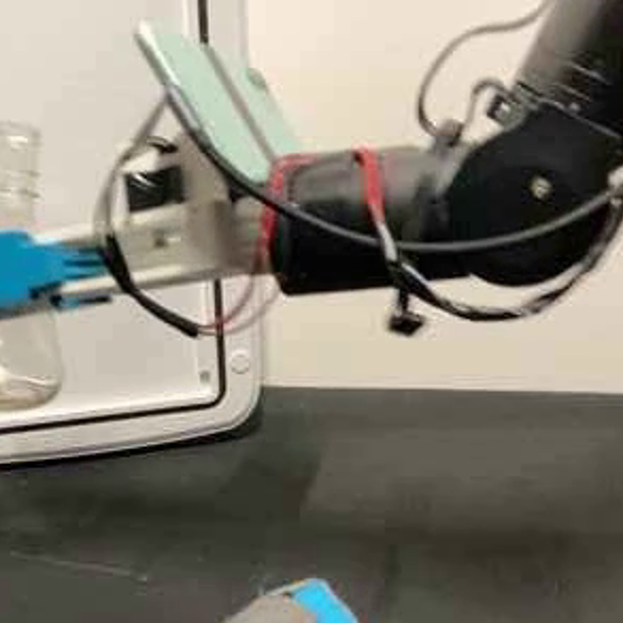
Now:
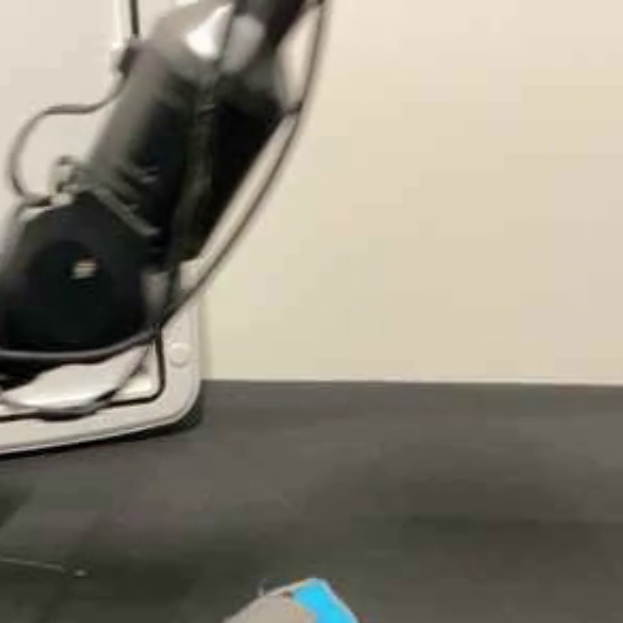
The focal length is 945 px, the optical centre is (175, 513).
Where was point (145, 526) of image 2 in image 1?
[204, 532]
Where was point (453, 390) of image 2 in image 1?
[516, 397]
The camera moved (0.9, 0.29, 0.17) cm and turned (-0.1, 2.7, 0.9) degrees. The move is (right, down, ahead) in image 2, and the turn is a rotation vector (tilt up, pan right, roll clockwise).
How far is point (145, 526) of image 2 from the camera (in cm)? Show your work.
In image 1: (204, 532)
Lens distortion: small
Without the rotation = (204, 532) rotated by (0.1, -2.7, -0.9) degrees = (160, 530)
Parallax in x = 160 - 145 = 15 px
Pixels from centre = 160 - 175 = -15 px
Depth = (focal length · move right - pixels from centre · move ahead) / parallax = (945 · 0.9 - (-15) · 0.17) / 15 = (850.5 - (-2.55)) / 15 = 853.05 / 15 = 56.9 cm
